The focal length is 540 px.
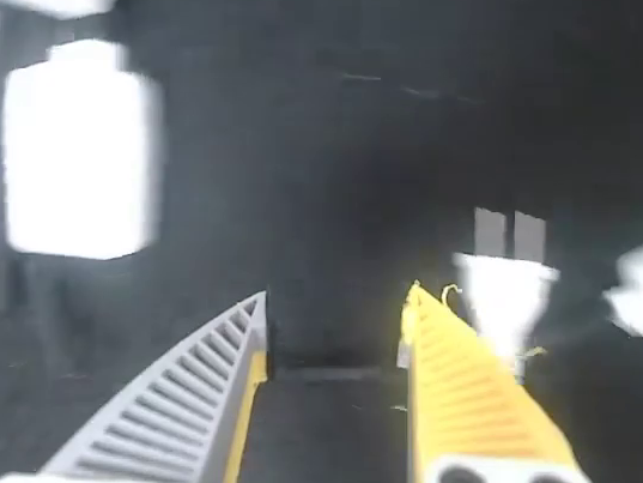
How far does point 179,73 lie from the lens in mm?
160

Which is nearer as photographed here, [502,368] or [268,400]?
[502,368]

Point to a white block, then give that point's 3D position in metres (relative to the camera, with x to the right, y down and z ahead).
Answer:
[80, 146], at (-0.072, -0.028, 0.163)

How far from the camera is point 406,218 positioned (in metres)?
0.17

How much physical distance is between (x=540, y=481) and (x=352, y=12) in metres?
0.13

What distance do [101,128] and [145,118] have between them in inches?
0.53

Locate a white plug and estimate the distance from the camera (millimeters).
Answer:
[504,275], 175 millimeters

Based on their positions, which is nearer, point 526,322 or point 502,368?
point 502,368

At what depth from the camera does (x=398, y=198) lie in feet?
0.56

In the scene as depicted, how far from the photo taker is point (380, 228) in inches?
6.74

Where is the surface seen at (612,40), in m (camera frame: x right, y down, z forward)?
(0.088, -0.061, 0.164)

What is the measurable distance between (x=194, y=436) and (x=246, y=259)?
8.9 cm

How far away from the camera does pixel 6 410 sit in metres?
0.18

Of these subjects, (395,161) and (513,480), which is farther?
(395,161)

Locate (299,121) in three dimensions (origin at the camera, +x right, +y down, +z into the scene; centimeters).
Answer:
(-0.7, -3.6, 16.4)

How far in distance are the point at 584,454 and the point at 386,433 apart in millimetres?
69

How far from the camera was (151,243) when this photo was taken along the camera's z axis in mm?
170

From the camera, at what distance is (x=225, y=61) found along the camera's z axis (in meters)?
0.16

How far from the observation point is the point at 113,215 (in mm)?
168
